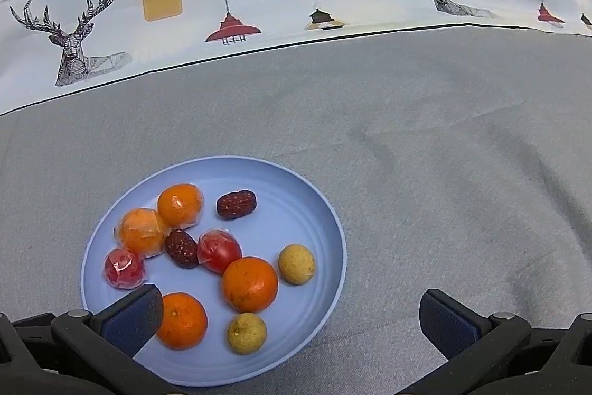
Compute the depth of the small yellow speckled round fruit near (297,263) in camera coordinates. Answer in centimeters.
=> 27.4 centimeters
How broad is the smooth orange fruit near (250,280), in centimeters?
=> 3.9 centimeters
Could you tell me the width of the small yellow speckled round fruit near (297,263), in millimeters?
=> 26 millimeters
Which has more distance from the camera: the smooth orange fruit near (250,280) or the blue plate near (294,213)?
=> the blue plate
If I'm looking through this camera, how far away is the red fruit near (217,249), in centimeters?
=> 27.9 centimeters
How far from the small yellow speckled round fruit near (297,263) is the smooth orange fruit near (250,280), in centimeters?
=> 3.7 centimeters
